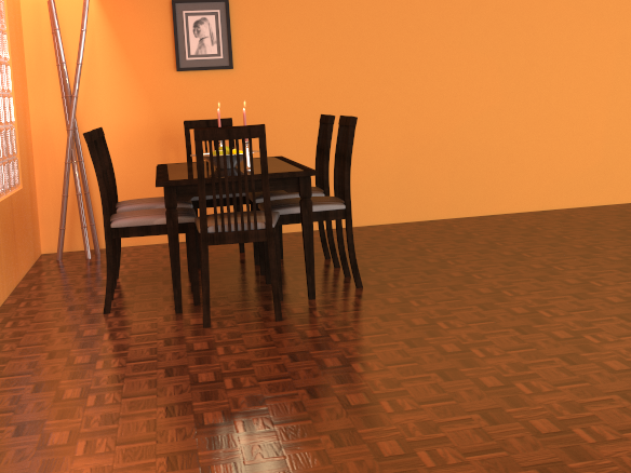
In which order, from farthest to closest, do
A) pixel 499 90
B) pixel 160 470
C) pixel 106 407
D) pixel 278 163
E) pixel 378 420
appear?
1. pixel 499 90
2. pixel 278 163
3. pixel 106 407
4. pixel 378 420
5. pixel 160 470

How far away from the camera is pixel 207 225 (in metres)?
3.93

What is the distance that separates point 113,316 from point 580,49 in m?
4.00

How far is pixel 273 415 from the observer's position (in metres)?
2.79

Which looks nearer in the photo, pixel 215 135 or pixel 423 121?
pixel 215 135

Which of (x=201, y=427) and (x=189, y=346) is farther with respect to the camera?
(x=189, y=346)

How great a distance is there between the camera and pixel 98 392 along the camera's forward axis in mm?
3152

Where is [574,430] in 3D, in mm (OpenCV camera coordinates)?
(672, 504, 2479)

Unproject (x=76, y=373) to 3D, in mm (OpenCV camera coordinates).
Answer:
(-813, 464, 3400)

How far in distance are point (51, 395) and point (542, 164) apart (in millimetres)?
4418

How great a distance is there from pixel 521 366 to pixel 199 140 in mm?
1553

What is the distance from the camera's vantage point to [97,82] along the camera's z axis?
20.2 ft

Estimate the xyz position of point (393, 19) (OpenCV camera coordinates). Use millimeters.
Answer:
(528, -1466, 6391)

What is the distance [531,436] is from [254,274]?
2.71m

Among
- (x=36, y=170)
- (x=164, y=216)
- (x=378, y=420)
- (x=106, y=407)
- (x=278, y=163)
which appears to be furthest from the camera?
(x=36, y=170)

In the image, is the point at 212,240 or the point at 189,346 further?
the point at 212,240

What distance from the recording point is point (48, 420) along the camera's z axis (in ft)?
9.55

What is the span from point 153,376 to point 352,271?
1415mm

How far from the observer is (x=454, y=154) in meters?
6.59

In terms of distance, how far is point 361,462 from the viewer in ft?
7.83

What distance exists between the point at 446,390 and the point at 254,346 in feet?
3.04

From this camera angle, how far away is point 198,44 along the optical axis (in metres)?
6.20

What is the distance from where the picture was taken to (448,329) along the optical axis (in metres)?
3.60
